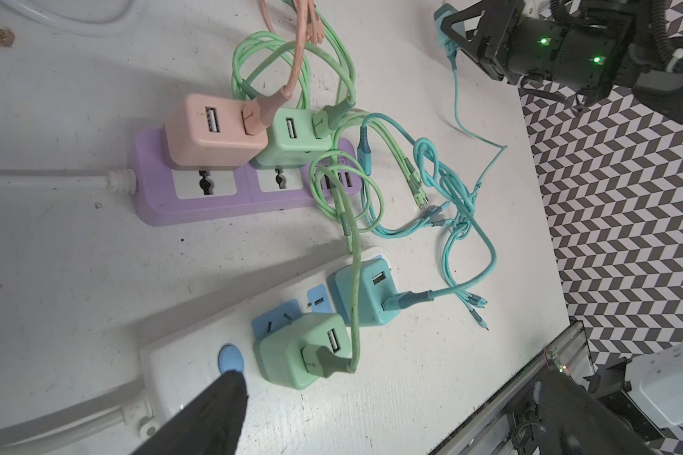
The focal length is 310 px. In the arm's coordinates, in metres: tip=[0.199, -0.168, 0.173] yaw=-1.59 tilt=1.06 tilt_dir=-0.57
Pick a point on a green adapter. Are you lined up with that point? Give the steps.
Green adapter: pixel (320, 328)
Where the gripper would land if lowered straight down: (215, 363)
Gap right in the image ~ 0.031 m
Gap up in the image ~ 0.020 m
Image right, in the arm's axes = (cos(yaw), sin(yaw)) = (cos(-1.59), sin(-1.59)) = (-0.019, -1.000)
Image up, in the arm's axes = (-sin(yaw), cos(yaw)) = (1.000, -0.019)
Move = gap right * image right + gap up * image up = 0.031 * (-0.019, -1.000) + 0.020 * (1.000, -0.019) = (0.019, -0.031) m
Goal = tip + move = (0.199, -0.168) + (0.019, -0.031) = (0.218, -0.199) m
Distance to move = sqrt(0.019**2 + (-0.031)**2) = 0.036 m
Lined up (within 0.02 m)? 0.036 >= 0.02, so no
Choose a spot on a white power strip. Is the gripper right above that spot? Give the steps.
White power strip: pixel (178, 363)
Where the gripper would land if lowered straight down: (215, 363)
Gap right in the image ~ -0.027 m
Gap up in the image ~ 0.002 m
Image right, in the arm's axes = (cos(yaw), sin(yaw)) = (cos(-1.59), sin(-1.59)) = (-0.019, -1.000)
Image up, in the arm's axes = (-sin(yaw), cos(yaw)) = (1.000, -0.019)
Move = gap right * image right + gap up * image up = -0.027 * (-0.019, -1.000) + 0.002 * (1.000, -0.019) = (0.003, 0.027) m
Goal = tip + move = (0.199, -0.168) + (0.003, 0.027) = (0.202, -0.141) m
Distance to move = sqrt(0.003**2 + 0.027**2) = 0.027 m
Lined up (within 0.02 m)? 0.027 >= 0.02, so no
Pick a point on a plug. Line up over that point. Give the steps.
Plug: pixel (209, 142)
Where the gripper would land if lowered straight down: (215, 363)
Gap right in the image ~ -0.045 m
Gap up in the image ~ 0.100 m
Image right, in the arm's axes = (cos(yaw), sin(yaw)) = (cos(-1.59), sin(-1.59)) = (-0.019, -1.000)
Image up, in the arm's axes = (-sin(yaw), cos(yaw)) = (1.000, -0.019)
Move = gap right * image right + gap up * image up = -0.045 * (-0.019, -1.000) + 0.100 * (1.000, -0.019) = (0.101, 0.043) m
Goal = tip + move = (0.199, -0.168) + (0.101, 0.043) = (0.300, -0.125) m
Distance to move = sqrt(0.101**2 + 0.043**2) = 0.110 m
Lined up before the move (within 0.02 m)? 0.110 >= 0.02, so no
